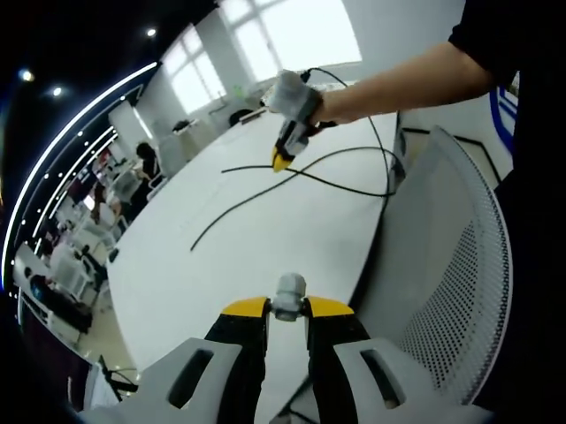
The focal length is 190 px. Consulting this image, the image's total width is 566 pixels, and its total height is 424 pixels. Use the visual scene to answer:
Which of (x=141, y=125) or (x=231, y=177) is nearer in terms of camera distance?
(x=231, y=177)

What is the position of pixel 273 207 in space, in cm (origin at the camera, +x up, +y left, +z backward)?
(1.9, 3.3, -50.9)

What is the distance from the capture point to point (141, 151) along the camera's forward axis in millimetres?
1767

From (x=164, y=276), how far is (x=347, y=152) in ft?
2.33

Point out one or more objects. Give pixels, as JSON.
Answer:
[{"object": "little grey cable gland", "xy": [291, 288]}]

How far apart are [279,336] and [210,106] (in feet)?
11.68

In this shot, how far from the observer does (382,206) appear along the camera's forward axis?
390 millimetres

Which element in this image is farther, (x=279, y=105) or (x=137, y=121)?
(x=137, y=121)

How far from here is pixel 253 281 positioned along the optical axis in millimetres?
373

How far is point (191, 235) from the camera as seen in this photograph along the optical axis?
549 mm

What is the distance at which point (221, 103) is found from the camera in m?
2.65

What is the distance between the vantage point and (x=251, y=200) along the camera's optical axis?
0.57 metres

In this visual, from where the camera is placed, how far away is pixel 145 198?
1.81 meters

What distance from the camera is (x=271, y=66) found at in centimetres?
188.4

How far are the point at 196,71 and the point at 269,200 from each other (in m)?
3.39

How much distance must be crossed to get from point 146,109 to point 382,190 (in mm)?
5944

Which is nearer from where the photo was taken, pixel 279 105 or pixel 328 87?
pixel 279 105

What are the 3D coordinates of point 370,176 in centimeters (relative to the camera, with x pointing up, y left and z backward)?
(10.4, -23.2, -46.7)
